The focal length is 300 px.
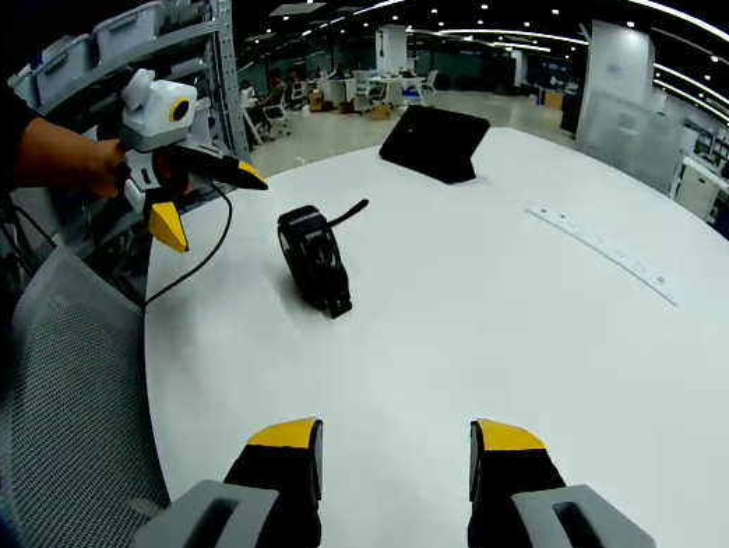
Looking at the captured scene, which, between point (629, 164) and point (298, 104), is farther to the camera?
point (298, 104)

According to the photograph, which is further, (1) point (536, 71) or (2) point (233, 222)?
(1) point (536, 71)

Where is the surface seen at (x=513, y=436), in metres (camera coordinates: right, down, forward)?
(0.048, 0.055, 0.079)

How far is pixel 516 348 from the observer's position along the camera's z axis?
0.773 ft

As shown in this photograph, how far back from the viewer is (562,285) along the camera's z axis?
28.3 cm

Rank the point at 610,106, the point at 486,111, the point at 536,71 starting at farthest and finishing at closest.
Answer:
the point at 536,71 → the point at 486,111 → the point at 610,106

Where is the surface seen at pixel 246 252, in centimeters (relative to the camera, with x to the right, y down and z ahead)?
(-16.2, -2.9, 38.3)

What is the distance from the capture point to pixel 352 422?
20.6 cm

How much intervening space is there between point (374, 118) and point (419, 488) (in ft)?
14.513

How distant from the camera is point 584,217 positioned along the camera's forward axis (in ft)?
1.264

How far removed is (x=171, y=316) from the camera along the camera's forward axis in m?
0.309

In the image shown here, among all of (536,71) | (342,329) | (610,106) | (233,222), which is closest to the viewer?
(342,329)

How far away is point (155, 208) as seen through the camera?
0.196 m

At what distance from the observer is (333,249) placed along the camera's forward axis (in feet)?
0.949

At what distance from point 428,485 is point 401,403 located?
0.229ft

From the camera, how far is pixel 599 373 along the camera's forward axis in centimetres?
19.7

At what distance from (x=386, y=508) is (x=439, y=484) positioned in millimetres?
40

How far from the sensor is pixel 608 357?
0.680 ft

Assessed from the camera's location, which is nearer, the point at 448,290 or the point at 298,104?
the point at 448,290

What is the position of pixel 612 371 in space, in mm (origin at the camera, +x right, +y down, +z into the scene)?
(230, 94, 195)

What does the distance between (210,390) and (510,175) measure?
1.932 ft

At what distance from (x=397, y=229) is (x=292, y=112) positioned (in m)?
5.576

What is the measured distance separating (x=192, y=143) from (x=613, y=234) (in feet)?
2.004
